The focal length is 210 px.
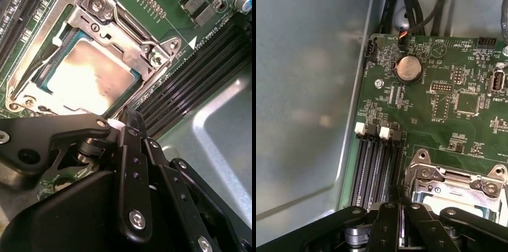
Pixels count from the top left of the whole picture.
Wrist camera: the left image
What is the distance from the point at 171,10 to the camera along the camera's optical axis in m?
0.112

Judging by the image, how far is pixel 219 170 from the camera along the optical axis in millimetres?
145

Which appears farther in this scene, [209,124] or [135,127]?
[209,124]

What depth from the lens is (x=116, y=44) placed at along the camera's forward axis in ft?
0.370

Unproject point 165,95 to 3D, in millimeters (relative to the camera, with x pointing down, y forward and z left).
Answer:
(-22, 153, -29)

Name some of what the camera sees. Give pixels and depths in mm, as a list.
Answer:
- cpu (94, 76): 122 mm

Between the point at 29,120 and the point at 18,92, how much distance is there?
0.170 ft

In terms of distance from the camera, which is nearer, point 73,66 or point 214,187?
point 73,66

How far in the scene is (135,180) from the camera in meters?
0.079

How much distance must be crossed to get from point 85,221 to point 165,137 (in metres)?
0.131

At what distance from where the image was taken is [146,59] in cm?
12.3

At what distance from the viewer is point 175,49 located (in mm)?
128

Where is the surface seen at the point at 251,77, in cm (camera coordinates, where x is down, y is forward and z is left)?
(-3.6, 15.5, -9.3)

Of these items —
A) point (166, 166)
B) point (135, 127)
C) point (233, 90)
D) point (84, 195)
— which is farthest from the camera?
point (233, 90)

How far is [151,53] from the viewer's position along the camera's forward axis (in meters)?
0.122

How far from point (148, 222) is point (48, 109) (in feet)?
0.321

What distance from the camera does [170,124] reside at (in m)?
0.175

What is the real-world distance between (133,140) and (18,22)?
0.267 feet
